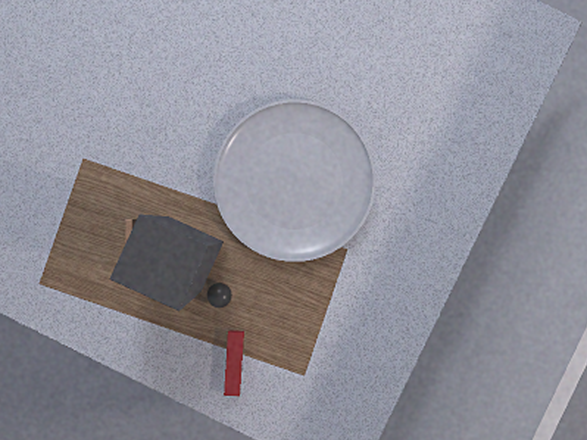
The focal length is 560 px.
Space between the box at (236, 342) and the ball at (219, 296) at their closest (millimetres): 40
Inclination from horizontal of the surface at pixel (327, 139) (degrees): 12
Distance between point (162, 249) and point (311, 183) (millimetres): 301
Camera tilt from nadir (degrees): 2
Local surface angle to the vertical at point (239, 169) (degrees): 76
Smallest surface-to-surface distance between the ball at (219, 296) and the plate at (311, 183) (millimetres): 69
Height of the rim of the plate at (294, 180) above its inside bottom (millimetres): 18
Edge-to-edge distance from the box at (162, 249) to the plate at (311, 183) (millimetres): 21
